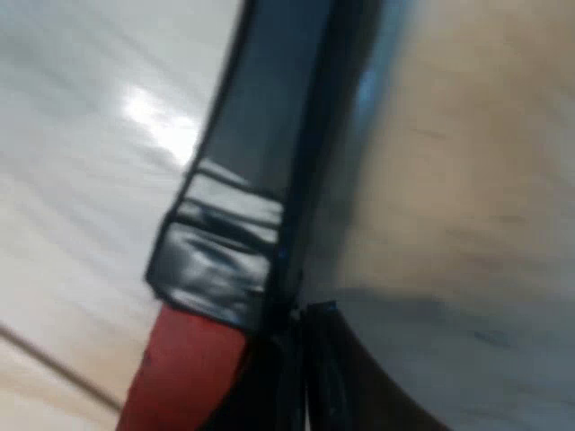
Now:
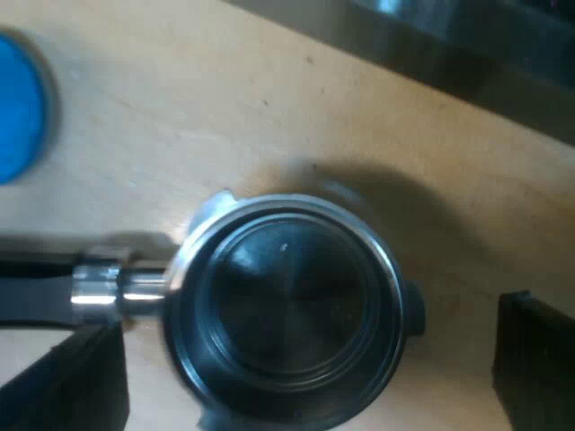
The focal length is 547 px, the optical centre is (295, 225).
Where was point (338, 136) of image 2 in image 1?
out of view
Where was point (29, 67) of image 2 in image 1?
out of view
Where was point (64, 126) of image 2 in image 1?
out of view
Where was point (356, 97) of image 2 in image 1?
out of view
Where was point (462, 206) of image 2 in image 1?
out of view
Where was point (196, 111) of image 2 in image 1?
out of view
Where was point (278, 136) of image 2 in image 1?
out of view
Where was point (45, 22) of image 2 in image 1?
out of view
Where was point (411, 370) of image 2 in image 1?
out of view
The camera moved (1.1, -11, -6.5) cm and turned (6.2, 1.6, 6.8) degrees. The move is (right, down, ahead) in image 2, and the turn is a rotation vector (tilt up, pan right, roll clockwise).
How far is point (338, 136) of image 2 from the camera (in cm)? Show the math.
Same point in image 1: out of view, so can't triangulate
Depth ~ 16.2 cm
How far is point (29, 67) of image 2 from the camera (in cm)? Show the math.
Same point in image 1: out of view, so can't triangulate
Depth ~ 16.4 cm
